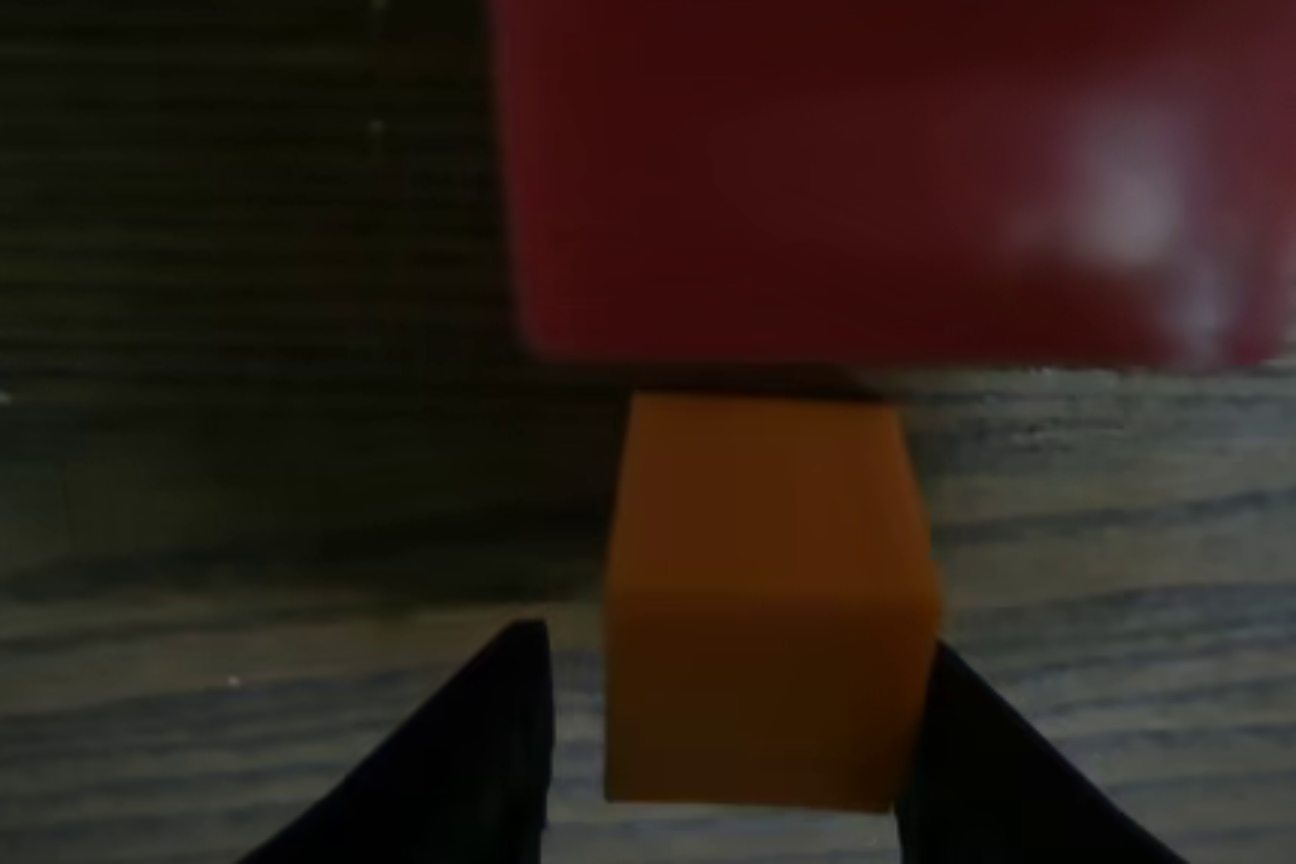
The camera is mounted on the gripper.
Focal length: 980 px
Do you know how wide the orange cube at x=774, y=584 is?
about 26 mm
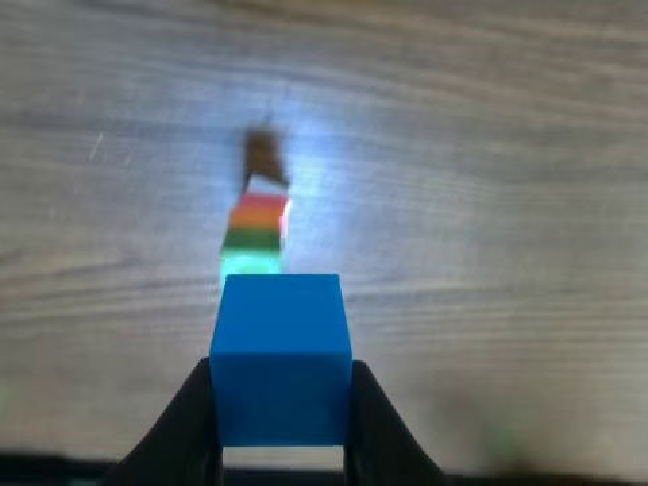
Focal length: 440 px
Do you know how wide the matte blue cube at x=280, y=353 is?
about 25 mm
